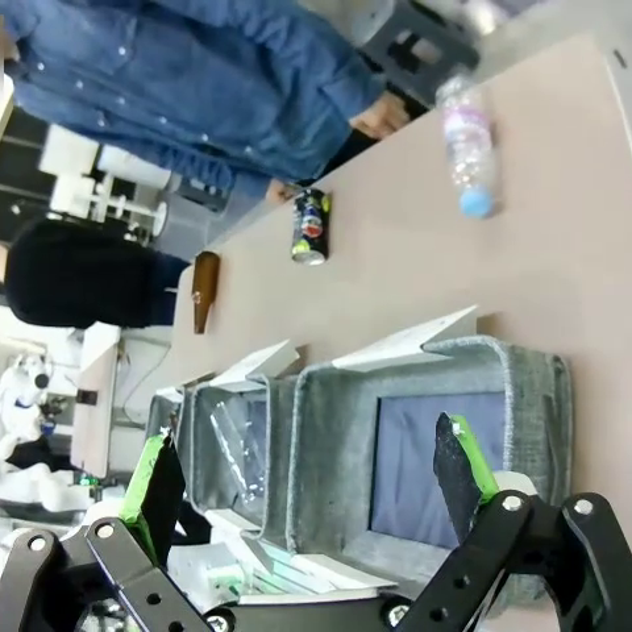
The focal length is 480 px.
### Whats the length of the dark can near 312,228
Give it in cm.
12.0

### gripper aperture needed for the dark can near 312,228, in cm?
5.5

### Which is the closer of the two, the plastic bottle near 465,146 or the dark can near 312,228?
plastic bottle

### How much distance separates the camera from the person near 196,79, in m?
0.645

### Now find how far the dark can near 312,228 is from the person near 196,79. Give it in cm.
28.9

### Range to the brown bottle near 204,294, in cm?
108.4

